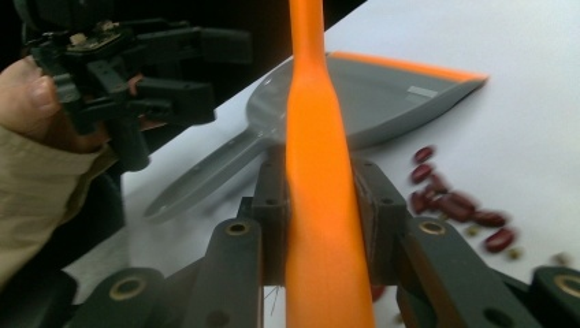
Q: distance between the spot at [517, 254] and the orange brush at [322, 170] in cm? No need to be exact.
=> 11
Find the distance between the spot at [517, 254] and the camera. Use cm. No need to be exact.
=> 13
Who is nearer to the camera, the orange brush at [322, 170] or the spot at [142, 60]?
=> orange brush at [322, 170]
